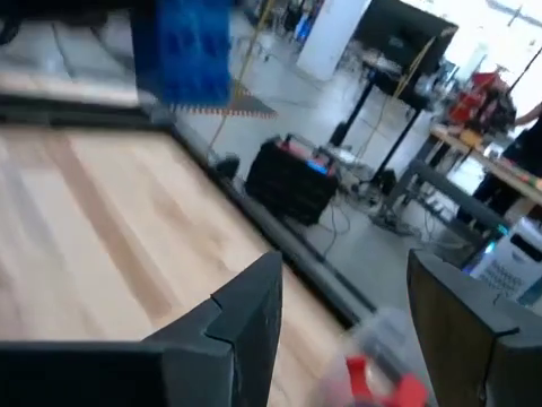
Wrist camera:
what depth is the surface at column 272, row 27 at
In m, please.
5.433

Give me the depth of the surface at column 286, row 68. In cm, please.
514.3

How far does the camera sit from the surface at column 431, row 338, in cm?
8.1

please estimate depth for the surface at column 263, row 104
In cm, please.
432.0

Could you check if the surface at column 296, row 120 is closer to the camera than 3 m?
No

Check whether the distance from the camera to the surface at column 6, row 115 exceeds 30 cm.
Yes

